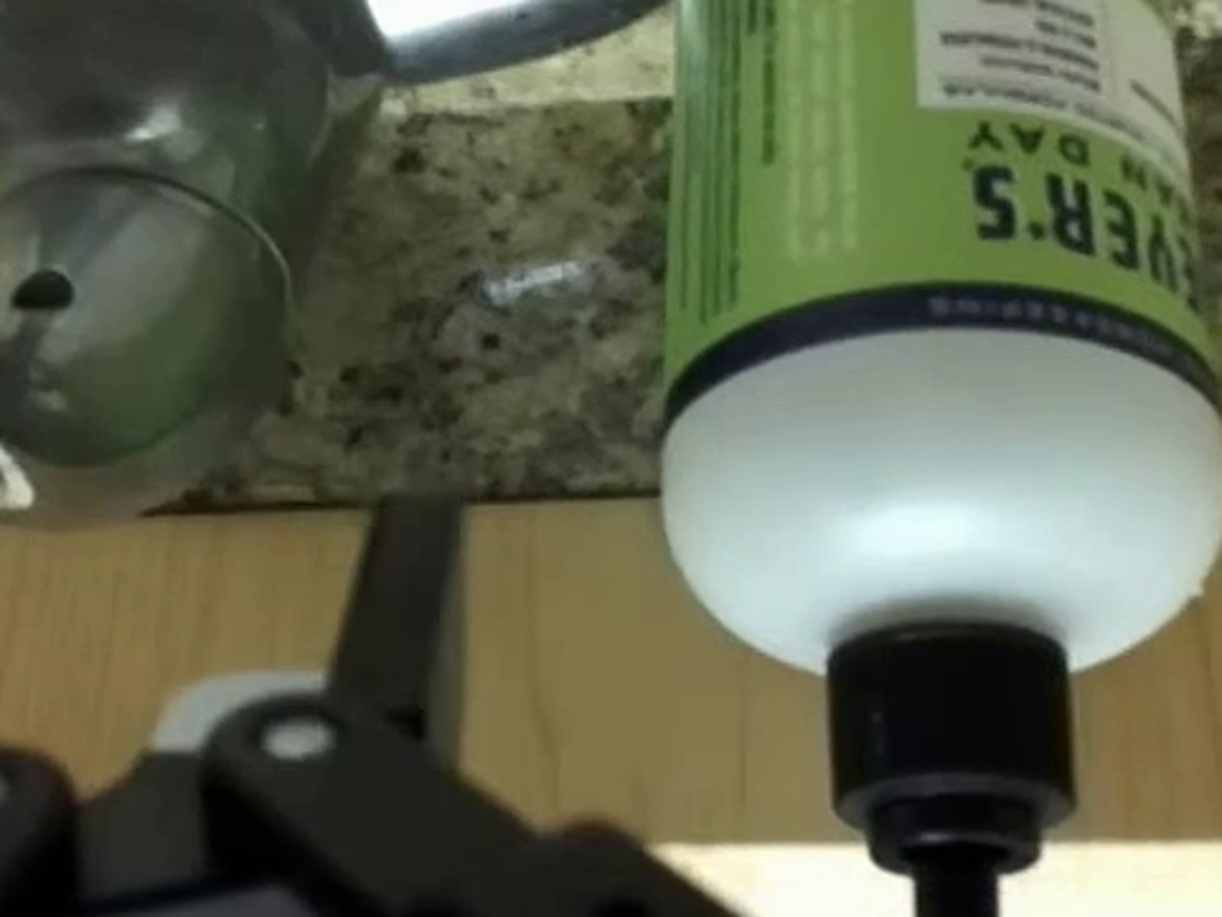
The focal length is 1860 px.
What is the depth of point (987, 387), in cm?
20.4
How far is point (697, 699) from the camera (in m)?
0.280
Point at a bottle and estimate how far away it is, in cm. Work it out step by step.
Pixel: (941, 359)
Endpoints: (666, 335), (1208, 335)
Apparent size = 1208 - 666 = 542 px
Physical size ≈ 6.4 cm
Distance = focal length · physical size / apparent size = 1860 · 6.4 / 542 = 22.0 cm
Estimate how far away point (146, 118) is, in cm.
25.8
